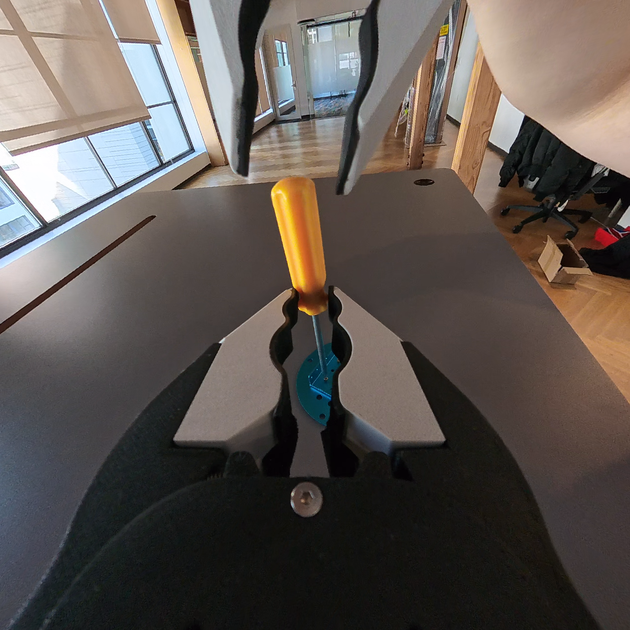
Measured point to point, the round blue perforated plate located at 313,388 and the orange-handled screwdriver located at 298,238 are 0.127 m apart.
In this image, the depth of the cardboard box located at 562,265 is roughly 1.973 m.
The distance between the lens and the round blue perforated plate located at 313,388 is 0.203 m.
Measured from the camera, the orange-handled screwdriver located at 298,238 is 0.111 m away.
